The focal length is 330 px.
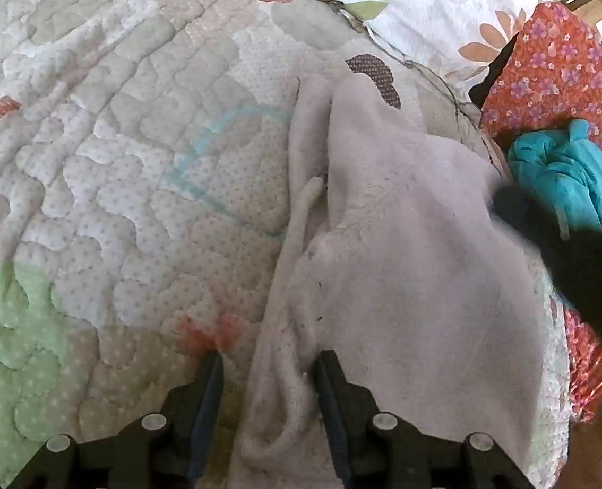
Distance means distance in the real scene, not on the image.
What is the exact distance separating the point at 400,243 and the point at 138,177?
0.407 feet

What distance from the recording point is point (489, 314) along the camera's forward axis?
16.9cm

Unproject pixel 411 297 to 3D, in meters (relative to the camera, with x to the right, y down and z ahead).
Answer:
(0.053, 0.024, 0.148)

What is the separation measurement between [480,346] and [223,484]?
15.2cm

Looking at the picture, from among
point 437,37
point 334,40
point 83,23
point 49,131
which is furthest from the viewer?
point 437,37

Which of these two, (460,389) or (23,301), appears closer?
(23,301)

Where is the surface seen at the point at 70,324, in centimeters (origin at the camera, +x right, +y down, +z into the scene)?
(-7.8, 2.6, 8.9)

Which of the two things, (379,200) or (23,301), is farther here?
(379,200)

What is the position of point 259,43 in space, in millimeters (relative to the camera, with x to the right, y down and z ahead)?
(-28, -154, 214)

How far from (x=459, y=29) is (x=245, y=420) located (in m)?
0.456

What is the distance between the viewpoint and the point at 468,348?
0.157m

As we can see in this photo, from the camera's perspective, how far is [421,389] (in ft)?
0.457

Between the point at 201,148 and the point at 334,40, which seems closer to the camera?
the point at 201,148

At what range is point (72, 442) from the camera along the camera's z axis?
0.055m

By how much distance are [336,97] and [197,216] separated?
0.421 ft

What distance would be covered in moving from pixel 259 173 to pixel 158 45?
0.346 ft

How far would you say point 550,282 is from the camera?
47.2 centimetres

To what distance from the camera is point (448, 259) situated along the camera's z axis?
166 millimetres

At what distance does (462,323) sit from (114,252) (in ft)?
0.558

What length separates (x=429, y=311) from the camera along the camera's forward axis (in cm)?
15.1

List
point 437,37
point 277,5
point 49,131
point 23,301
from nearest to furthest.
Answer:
point 23,301
point 49,131
point 277,5
point 437,37

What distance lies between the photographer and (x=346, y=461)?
0.218 ft

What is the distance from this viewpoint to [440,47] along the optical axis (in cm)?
33.6
